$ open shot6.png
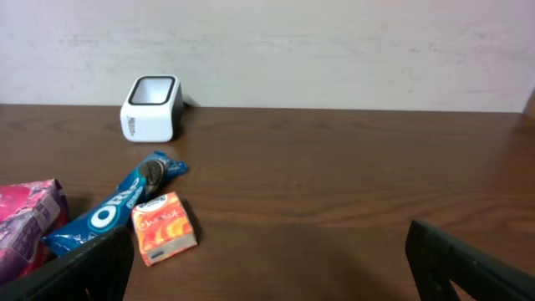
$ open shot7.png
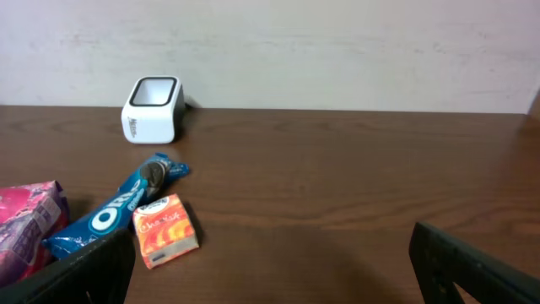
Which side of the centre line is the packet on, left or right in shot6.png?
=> left
